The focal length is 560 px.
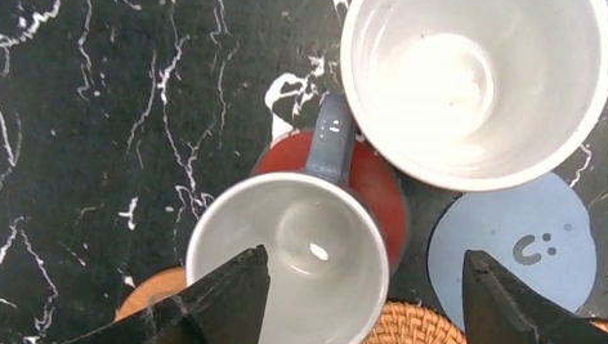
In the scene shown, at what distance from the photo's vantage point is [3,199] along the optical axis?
304 millimetres

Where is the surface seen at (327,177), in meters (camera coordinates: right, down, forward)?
(0.009, 0.002, 0.191)

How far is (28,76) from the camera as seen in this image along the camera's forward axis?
0.976 feet

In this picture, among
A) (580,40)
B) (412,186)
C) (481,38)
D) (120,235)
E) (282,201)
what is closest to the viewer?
(580,40)

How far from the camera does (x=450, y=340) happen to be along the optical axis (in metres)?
0.267

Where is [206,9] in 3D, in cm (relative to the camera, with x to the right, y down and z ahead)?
(-4.5, -7.8, 28.2)

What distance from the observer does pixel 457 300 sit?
0.268 metres

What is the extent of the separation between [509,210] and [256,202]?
13.3cm

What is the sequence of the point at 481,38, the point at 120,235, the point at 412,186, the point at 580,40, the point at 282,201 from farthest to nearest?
1. the point at 120,235
2. the point at 412,186
3. the point at 481,38
4. the point at 282,201
5. the point at 580,40

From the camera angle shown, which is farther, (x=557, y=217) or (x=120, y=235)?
(x=120, y=235)

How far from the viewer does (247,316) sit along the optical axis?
0.129 meters

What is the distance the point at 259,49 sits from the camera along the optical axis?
27.9 cm

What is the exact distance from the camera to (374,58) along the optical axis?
0.184 meters

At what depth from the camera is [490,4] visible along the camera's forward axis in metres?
0.199

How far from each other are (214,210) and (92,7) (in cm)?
15.1

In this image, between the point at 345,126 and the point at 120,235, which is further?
the point at 120,235

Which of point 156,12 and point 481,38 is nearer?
point 481,38

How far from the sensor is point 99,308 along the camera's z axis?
30.0 cm

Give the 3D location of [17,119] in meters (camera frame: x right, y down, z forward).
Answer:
(-0.139, -0.026, 0.300)

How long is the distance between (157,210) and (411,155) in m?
0.163

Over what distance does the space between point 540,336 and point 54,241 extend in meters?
0.273

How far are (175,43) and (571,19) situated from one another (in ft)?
0.613

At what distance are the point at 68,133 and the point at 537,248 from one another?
23.9cm
